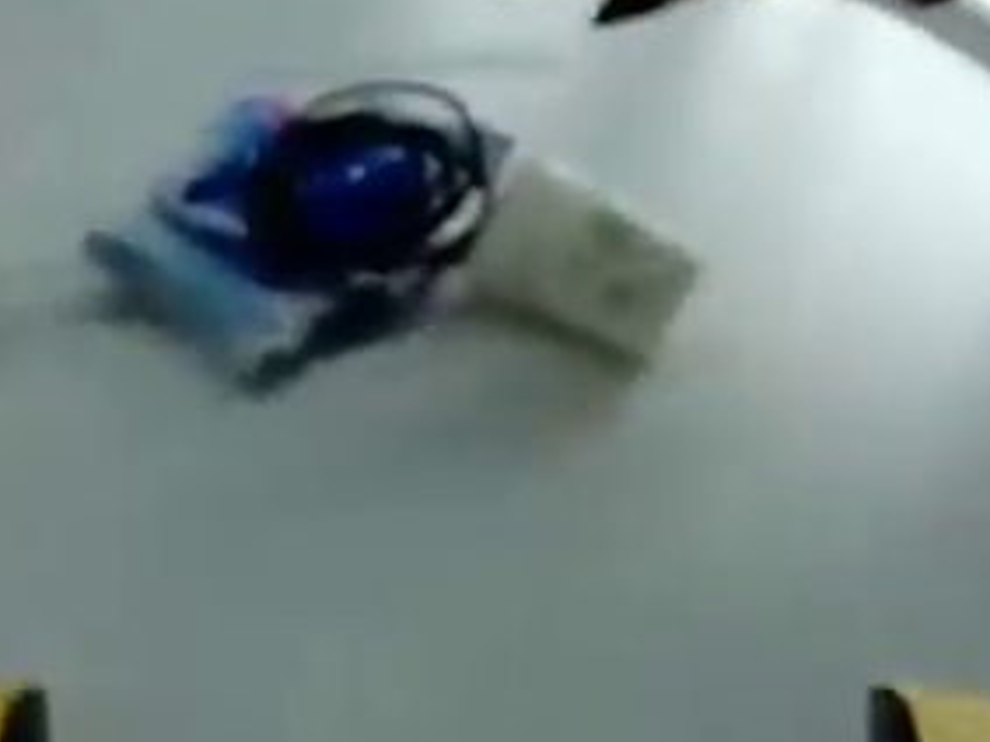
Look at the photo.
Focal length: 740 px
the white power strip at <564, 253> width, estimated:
5.6 cm.
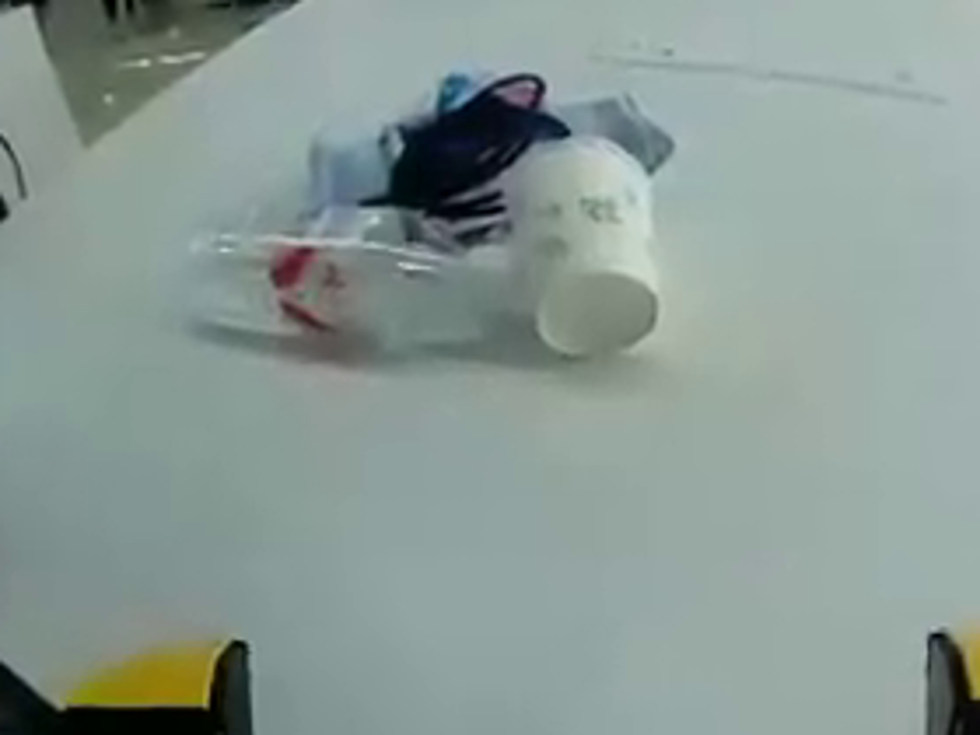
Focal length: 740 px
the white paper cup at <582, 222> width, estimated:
6.0 cm.
